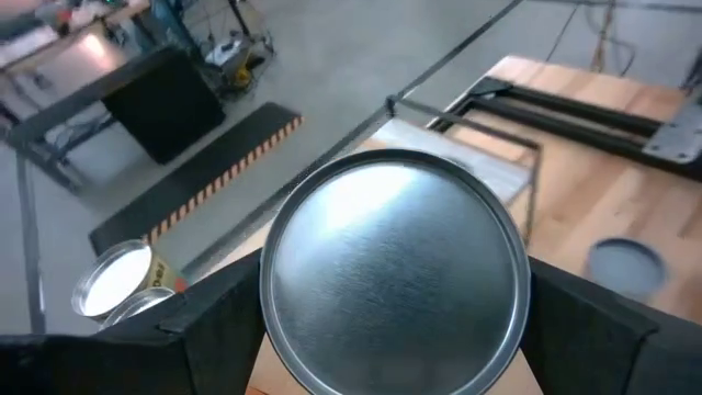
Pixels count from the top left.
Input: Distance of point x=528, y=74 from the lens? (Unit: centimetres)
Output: Roughly 68.6 cm
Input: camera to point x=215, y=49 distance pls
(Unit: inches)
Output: Roughly 128.0 in
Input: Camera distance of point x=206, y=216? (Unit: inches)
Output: Roughly 74.3 in
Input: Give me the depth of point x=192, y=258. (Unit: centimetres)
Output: Roughly 172.0 cm
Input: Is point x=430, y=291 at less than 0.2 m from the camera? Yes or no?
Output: Yes
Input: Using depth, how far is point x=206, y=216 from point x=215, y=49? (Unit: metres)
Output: Roughly 2.069 m
